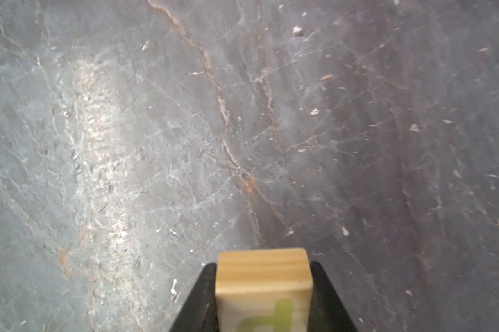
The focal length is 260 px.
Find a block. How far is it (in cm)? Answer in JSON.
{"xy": [263, 279], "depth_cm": 8.1}
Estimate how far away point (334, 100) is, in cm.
16.1
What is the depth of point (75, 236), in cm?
13.8
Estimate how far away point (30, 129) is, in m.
0.14
